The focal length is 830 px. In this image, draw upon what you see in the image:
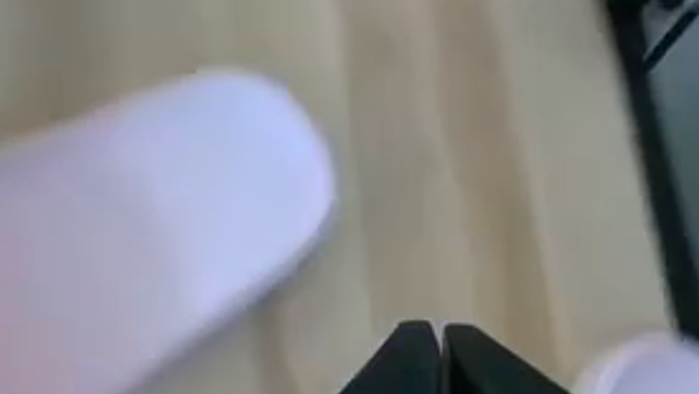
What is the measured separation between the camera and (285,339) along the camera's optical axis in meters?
0.33

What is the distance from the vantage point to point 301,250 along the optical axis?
1.040 feet

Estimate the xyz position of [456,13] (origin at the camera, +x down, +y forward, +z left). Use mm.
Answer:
(-97, 440, -57)

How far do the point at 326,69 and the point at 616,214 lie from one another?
172 mm

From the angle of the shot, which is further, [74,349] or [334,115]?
[334,115]

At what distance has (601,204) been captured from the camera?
1.414 feet

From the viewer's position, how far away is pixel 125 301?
0.29 m

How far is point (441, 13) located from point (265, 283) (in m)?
0.20

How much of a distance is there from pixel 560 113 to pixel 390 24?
0.344 ft

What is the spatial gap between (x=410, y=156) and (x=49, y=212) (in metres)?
0.17

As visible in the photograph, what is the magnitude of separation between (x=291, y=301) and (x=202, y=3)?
143 mm

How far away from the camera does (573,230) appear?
41.7 cm

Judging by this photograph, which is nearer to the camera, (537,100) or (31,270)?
(31,270)

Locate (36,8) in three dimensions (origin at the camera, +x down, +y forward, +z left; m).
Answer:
(-0.078, 0.345, 0.130)

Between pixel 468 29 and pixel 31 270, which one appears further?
pixel 468 29

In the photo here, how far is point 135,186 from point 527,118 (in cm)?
21.7

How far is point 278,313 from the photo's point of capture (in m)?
0.34

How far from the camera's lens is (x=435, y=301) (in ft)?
1.21

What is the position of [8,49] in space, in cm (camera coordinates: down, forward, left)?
(-5.9, 33.3, 13.6)

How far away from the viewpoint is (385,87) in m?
0.40

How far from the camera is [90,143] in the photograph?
31.2 centimetres
